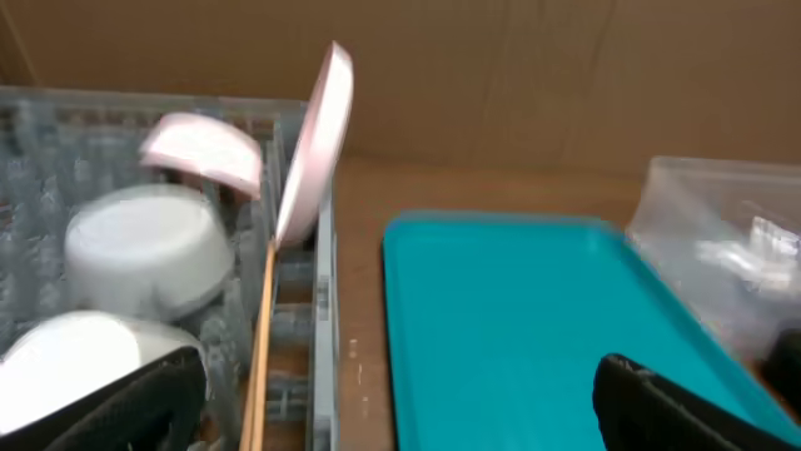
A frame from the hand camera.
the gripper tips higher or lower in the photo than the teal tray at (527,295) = lower
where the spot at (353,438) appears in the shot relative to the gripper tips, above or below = below
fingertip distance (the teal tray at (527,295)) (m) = 0.350
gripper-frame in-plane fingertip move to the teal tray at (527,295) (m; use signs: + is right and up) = (0.129, -0.175)
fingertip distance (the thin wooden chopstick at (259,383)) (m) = 0.208
